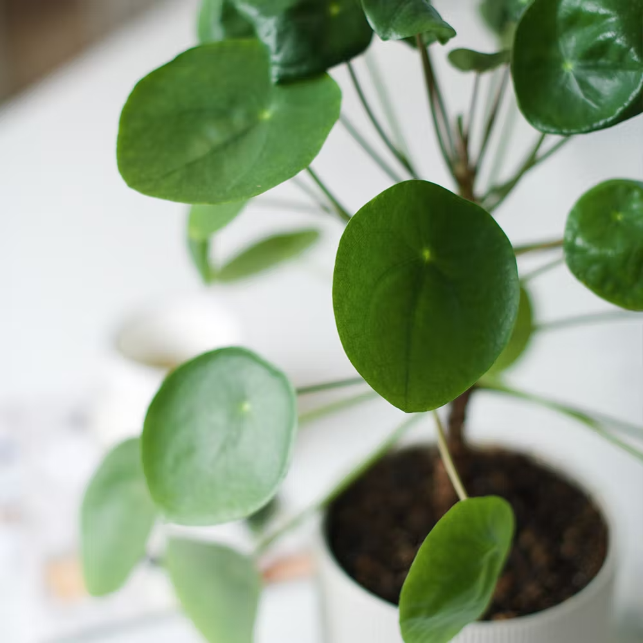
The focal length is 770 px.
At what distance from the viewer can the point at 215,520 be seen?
1.41 feet

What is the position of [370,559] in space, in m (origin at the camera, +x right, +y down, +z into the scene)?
(0.04, 0.18, 0.57)

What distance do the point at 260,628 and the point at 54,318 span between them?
565mm

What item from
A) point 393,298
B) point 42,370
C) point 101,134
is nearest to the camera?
point 393,298

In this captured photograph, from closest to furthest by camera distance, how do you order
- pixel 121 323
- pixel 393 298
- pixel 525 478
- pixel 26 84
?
pixel 393 298 < pixel 525 478 < pixel 121 323 < pixel 26 84

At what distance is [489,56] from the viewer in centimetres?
40

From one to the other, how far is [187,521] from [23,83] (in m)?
2.61

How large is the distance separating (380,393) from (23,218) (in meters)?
1.04

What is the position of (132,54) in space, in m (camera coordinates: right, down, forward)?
(-0.34, -0.48, 1.38)

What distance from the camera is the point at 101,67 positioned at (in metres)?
1.38

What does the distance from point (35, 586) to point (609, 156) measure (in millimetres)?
675

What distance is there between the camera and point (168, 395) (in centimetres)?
46

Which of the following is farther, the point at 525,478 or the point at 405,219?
the point at 525,478

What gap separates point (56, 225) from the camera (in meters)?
1.20

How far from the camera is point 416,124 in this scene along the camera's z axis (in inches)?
35.3

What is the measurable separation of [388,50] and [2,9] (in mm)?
2775

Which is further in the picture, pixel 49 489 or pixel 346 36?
pixel 49 489

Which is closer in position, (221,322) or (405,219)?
(405,219)

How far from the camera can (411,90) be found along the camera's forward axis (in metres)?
0.82

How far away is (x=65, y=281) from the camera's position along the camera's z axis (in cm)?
114

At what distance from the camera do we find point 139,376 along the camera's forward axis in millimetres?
746

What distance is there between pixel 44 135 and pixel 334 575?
105 cm

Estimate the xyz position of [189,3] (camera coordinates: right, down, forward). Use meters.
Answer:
(-0.24, -0.59, 1.42)
